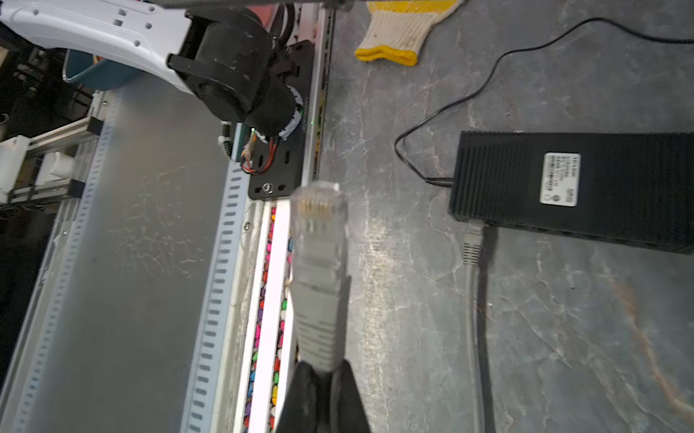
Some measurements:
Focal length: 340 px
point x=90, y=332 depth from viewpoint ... 49cm
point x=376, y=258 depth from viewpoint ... 32cm
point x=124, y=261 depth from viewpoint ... 49cm
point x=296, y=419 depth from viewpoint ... 7cm
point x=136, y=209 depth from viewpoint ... 51cm
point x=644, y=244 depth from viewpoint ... 23cm
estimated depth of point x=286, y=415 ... 7cm
